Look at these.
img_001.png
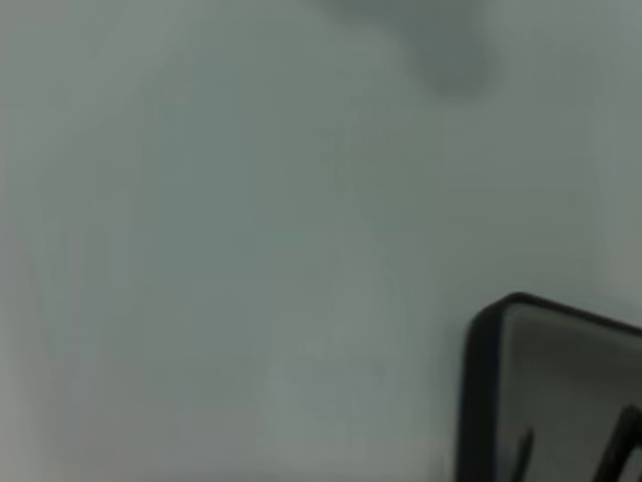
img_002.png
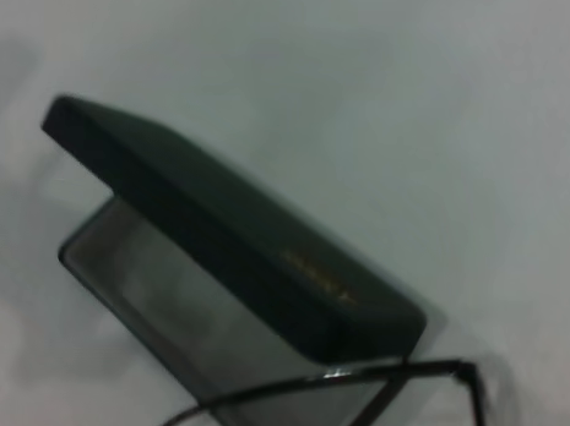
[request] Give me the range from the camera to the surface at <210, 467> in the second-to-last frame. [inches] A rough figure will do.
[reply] 10
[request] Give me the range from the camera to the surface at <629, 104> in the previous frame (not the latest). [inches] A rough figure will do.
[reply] 13
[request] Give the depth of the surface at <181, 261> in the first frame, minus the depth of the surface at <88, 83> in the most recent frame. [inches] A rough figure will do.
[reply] -6
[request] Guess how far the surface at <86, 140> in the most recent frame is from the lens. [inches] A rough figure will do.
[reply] 12
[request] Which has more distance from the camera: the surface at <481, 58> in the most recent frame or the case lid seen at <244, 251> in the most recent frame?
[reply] surface at <481, 58> in the most recent frame
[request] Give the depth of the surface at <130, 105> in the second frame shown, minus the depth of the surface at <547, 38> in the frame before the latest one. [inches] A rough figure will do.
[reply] 3
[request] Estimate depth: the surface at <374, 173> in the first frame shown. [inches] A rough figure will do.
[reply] 11
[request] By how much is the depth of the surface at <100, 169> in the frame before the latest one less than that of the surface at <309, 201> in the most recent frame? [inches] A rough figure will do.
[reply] 3
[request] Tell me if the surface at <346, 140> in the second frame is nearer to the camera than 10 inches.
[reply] no
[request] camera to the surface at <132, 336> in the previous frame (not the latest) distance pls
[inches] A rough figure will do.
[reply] 10
